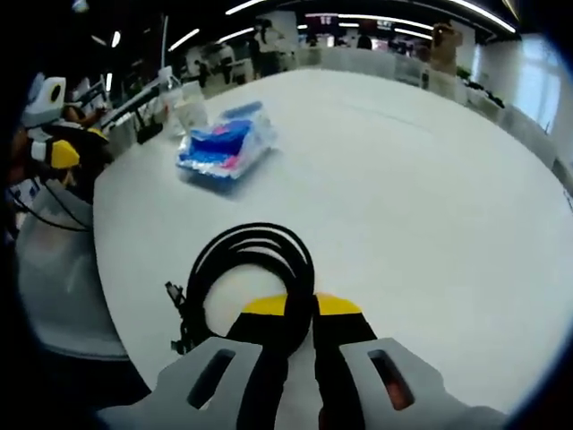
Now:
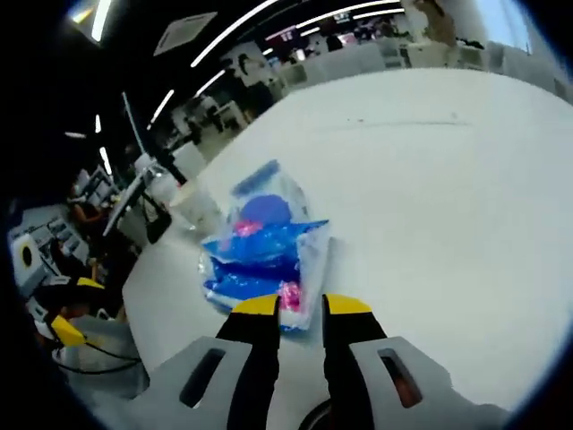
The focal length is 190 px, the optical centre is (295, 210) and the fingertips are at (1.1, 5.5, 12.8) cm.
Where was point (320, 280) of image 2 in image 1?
[256, 155]
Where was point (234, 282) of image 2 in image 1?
[201, 155]
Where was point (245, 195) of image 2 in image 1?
[230, 118]
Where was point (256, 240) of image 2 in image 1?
[225, 134]
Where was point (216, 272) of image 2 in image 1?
[190, 149]
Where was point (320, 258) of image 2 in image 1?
[261, 145]
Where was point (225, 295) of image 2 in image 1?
[193, 162]
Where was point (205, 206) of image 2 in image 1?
[198, 115]
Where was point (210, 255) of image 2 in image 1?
[192, 136]
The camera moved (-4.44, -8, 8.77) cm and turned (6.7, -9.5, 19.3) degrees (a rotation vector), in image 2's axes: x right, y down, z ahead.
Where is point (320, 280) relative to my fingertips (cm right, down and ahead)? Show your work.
In image 1: (256, 155)
Lens distortion: small
With the camera's turn undone = (256, 155) rotated by (-6.7, 9.5, -19.3) degrees = (277, 189)
Disparity in y = 189 − 280 = -91 px
Pixels from centre = 189 − 210 = -21 px
Depth = (focal length × move down − pixels from centre × move ahead) ÷ disparity = (190 × (-8) − (-21) × 8.77) ÷ (-91) = (-1520 − (-184.17)) ÷ (-91) = -1335.83 ÷ (-91) = 14.7 cm
Right of the camera ≈ 2.1 cm
Down from the camera ≈ 5.7 cm
From the fingertips = (right, down, depth) − fingertips = (2.1, 5.7, 14.7) − (1.1, 5.5, 12.8) = (1.0, 0.2, 1.9) cm
Between the fingers? no
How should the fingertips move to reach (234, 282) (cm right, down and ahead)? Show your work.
In image 1: (201, 155)
Lens distortion: too large to triangulate
Depth by eye ≈ 17.3 cm
Right of the camera ≈ -6.1 cm
Down from the camera ≈ 7.2 cm
From the fingertips = (right, down, depth) − fingertips = (-6.1, 7.2, 17.3) − (1.1, 5.5, 12.8) = (-7.2, 1.7, 4.5) cm
Between the fingers? no
